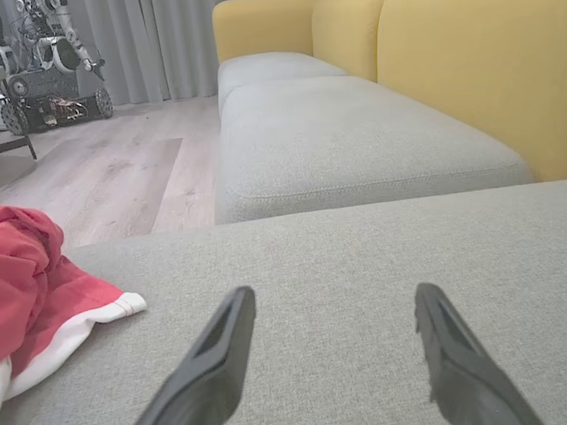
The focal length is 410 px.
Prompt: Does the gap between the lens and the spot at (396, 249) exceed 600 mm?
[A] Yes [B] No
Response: B

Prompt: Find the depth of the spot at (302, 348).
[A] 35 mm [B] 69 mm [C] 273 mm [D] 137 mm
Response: C

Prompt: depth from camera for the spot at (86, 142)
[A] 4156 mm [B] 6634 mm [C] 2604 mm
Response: C

